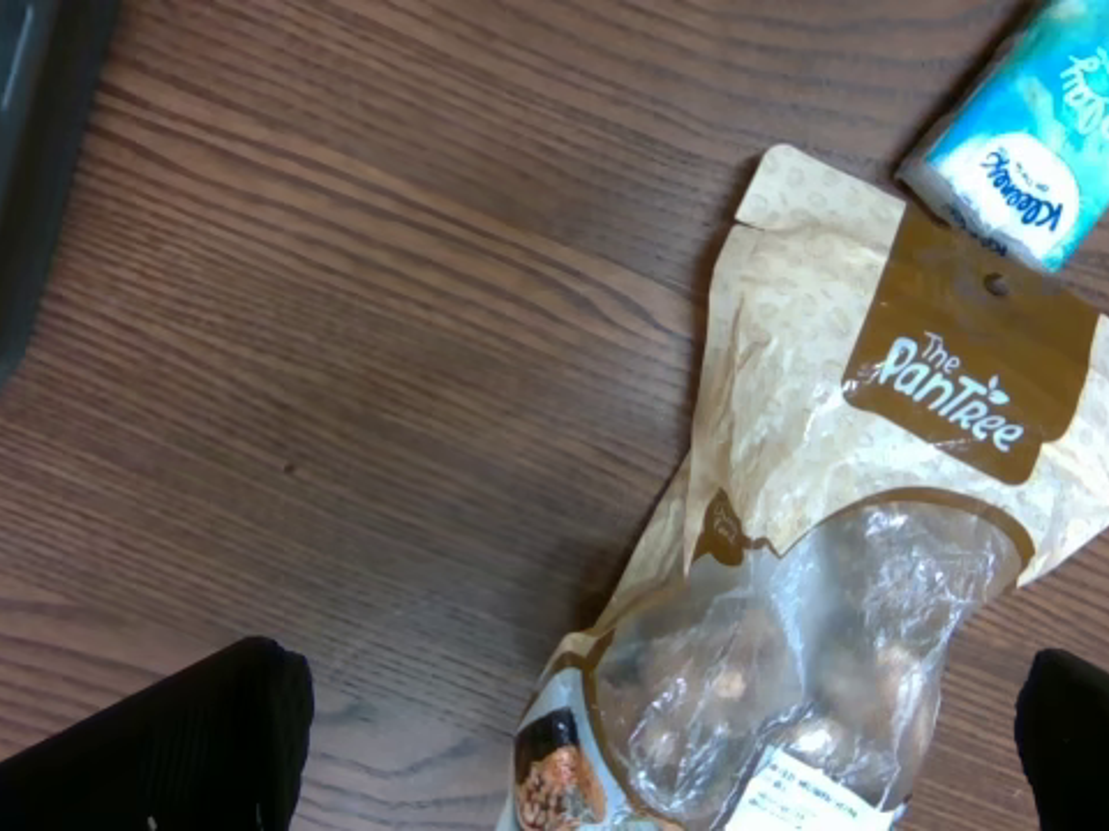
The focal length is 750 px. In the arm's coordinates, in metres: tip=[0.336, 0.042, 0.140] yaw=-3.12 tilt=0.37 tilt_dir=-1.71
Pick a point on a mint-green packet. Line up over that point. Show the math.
Mint-green packet: at (1087, 95)
Spot straight below the gripper: (624, 482)
Gap right in the image: about 0.127 m
Gap up in the image: about 0.114 m
Image right, in the arm's axes = (cos(yaw), sin(yaw)) = (cos(-3.12), sin(-3.12)) = (-1.000, -0.022)
Image up, in the arm's axes = (-sin(yaw), cos(yaw)) = (0.022, -1.000)
Move = gap right * image right + gap up * image up = 0.127 * (-1.000, -0.022) + 0.114 * (0.022, -1.000) = (-0.124, -0.117) m
New position = tip + move = (0.336, 0.042) + (-0.124, -0.117) = (0.212, -0.075) m
Distance to move = sqrt((-0.124)^2 + (-0.117)^2) = 0.170 m
Lined up before the move (within 0.02 m)? 0.170 >= 0.02, so no
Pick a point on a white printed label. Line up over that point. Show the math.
White printed label: at (779, 795)
Spot straight below the gripper: (624, 482)
Gap right in the image: about 0.044 m
Gap up in the image: about -0.085 m
Image right, in the arm's axes = (cos(yaw), sin(yaw)) = (cos(-3.12), sin(-3.12)) = (-1.000, -0.022)
Image up, in the arm's axes = (-sin(yaw), cos(yaw)) = (0.022, -1.000)
Move = gap right * image right + gap up * image up = 0.044 * (-1.000, -0.022) + (-0.085) * (0.022, -1.000) = (-0.046, 0.084) m
New position = tip + move = (0.336, 0.042) + (-0.046, 0.084) = (0.290, 0.126) m
Distance to move = sqrt((-0.046)^2 + 0.084^2) = 0.096 m
Lined up before the move (within 0.02 m)? 0.096 >= 0.02, so no
